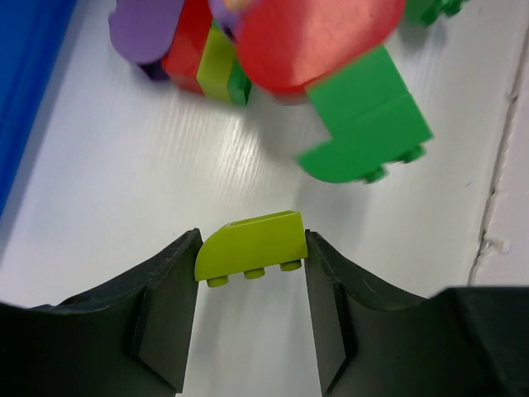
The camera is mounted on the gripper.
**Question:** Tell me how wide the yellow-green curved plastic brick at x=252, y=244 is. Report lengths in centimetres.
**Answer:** 2.3 cm

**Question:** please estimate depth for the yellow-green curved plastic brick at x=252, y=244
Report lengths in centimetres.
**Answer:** 12.8 cm

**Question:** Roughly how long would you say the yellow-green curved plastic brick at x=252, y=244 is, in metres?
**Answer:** 0.044 m

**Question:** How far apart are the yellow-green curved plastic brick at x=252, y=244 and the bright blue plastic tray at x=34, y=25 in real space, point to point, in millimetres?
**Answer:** 199 mm

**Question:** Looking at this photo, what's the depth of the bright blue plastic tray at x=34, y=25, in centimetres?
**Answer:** 19.8 cm

